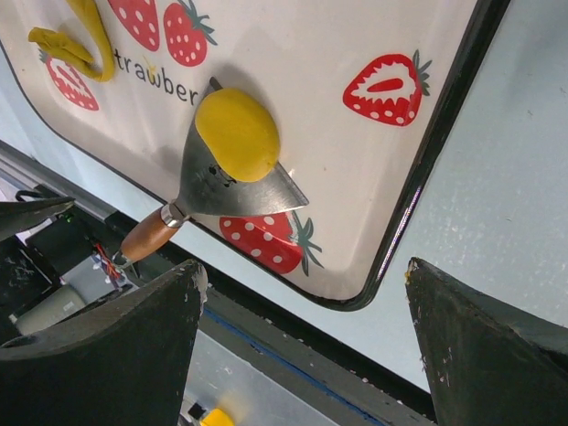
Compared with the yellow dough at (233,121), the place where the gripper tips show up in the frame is lower.
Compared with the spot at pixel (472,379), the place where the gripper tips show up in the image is higher.
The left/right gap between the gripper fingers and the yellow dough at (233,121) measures 3.9 centimeters to the left.
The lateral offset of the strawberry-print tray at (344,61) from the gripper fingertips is 1.7 centimeters to the right.
